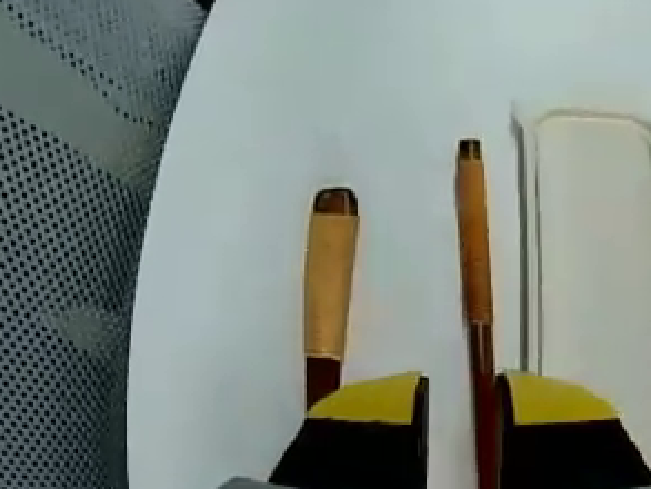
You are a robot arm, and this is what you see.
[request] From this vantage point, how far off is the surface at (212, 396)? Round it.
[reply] Somewhere near 15 cm.
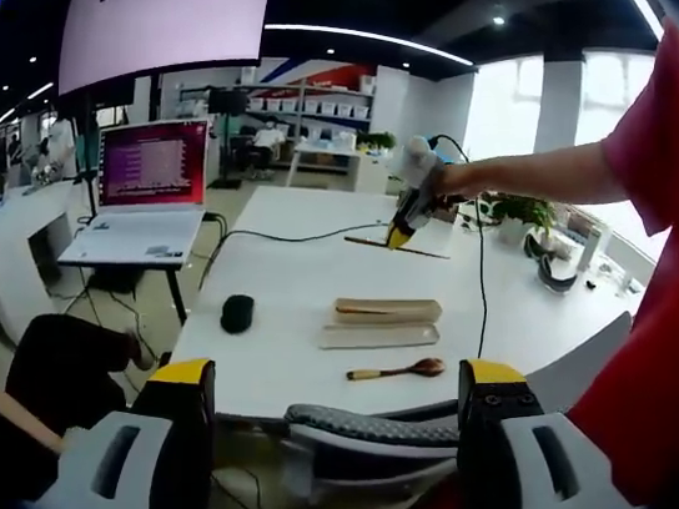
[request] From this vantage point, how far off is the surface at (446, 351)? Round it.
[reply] Somewhere near 47 cm.
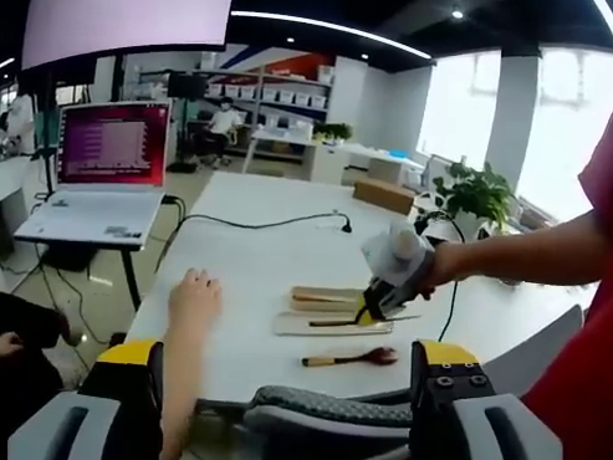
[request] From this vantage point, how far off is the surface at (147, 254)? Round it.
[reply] Somewhere near 169 cm.
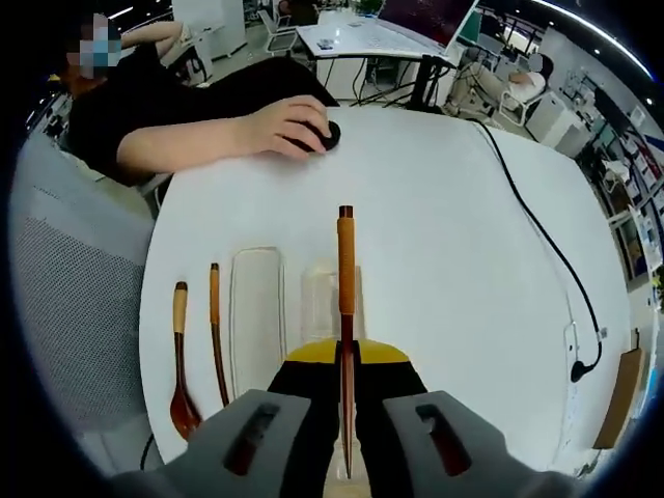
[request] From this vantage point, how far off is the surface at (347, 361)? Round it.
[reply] Somewhere near 11 cm.
